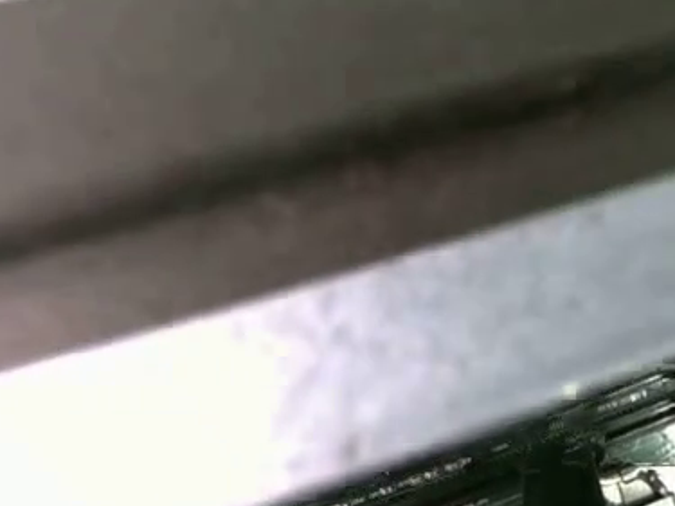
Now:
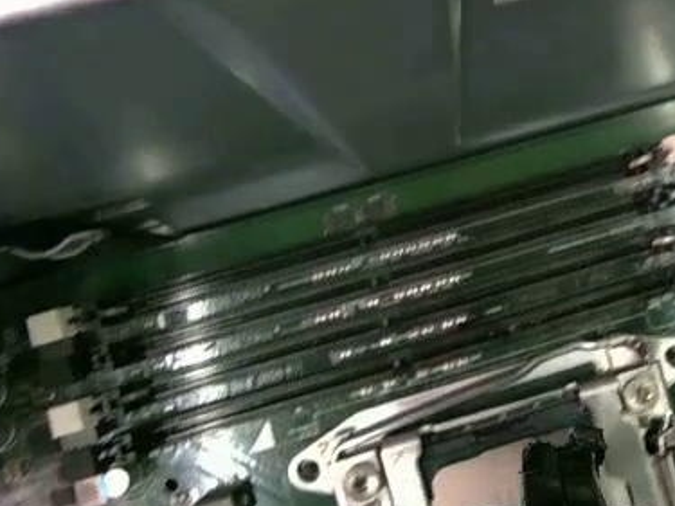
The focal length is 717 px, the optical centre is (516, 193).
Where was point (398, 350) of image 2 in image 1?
[400, 498]
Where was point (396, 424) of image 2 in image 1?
out of view
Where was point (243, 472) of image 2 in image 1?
out of view
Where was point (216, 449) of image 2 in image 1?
out of view
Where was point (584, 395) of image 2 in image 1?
out of view
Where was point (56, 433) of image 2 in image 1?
out of view
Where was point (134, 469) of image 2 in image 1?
out of view
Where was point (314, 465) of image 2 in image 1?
out of view
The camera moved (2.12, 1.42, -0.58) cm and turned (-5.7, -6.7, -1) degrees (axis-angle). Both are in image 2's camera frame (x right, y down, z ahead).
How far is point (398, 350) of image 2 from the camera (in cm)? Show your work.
Same point in image 1: (400, 498)
Lens distortion: small
Without the rotation = (400, 498) rotated by (5.7, 6.7, 1) degrees = (483, 413)
Parallax in x = 483 - 398 = 85 px
Pixels from centre = 483 - 516 = -33 px
Depth = (focal length * move right - pixels from centre * move ahead) / parallax = (717 * 2.12 - (-33) * (-0.58)) / 85 = (1520.04 - 19.14) / 85 = 1500.9 / 85 = 17.7 cm
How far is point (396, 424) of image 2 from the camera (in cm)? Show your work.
Same point in image 1: out of view, so can't triangulate
Depth ~ 17.2 cm
